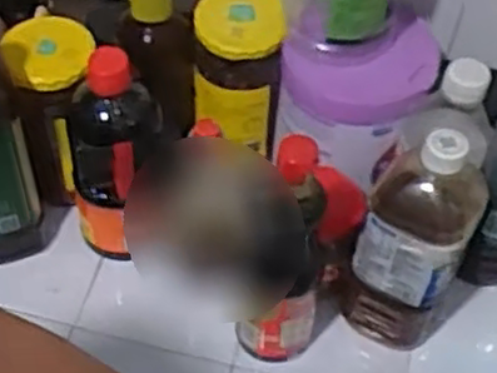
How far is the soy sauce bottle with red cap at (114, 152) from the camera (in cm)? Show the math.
Edge pixels: (129, 60), (84, 239)
Real span ≈ 16.2 cm
Apparent span = √((129 − 84)² + (239 − 60)²) = 185 px
Focal length ≈ 890 px
Distance = focal length × real span / apparent span = 890 × 16.2 / 185 = 77.9 cm
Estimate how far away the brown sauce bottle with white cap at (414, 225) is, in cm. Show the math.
Edge pixels: (458, 131), (367, 337)
Real span ≈ 18.4 cm
Apparent span = √((458 − 367)² + (337 − 131)²) = 225 px
Distance = focal length × real span / apparent span = 890 × 18.4 / 225 = 72.8 cm
